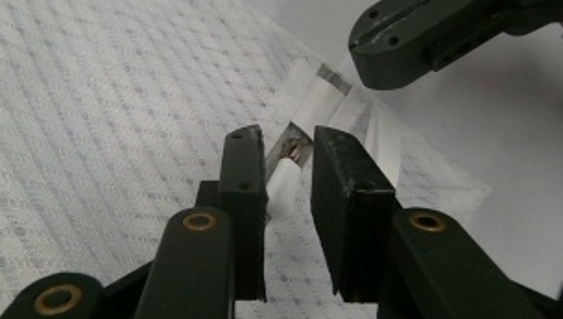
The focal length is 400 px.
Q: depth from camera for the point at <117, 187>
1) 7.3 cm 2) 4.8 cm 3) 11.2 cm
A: 3)
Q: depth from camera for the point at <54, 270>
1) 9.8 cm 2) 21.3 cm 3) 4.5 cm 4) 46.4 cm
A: 1)
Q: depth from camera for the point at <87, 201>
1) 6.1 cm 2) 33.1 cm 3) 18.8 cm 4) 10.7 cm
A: 4)
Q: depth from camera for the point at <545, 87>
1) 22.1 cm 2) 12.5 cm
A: 1)
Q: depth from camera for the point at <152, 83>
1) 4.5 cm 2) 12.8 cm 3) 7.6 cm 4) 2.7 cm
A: 2)
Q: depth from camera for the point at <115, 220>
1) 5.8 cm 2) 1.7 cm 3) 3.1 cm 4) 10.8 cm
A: 4)
